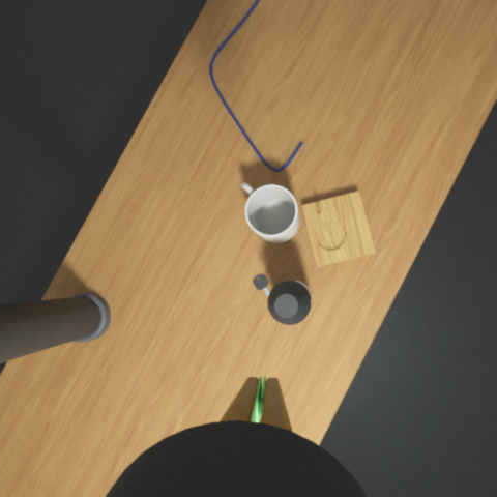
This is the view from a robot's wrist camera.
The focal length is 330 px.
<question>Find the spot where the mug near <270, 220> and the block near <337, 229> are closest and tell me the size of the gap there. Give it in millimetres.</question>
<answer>8</answer>
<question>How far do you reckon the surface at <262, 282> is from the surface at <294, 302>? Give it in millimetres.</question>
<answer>190</answer>
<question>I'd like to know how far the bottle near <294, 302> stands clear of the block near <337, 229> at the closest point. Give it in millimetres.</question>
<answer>36</answer>
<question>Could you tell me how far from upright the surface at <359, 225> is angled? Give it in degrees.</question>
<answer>90</answer>
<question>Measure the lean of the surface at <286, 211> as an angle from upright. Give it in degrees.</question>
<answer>89</answer>
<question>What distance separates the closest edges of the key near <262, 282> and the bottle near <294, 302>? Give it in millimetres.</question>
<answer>10</answer>
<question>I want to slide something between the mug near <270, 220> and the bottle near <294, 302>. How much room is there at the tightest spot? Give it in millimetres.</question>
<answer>70</answer>
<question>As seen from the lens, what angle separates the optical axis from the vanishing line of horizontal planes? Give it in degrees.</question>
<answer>78</answer>
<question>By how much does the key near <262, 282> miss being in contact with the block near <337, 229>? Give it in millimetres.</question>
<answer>91</answer>
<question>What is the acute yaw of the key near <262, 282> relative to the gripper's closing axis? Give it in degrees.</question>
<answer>56</answer>
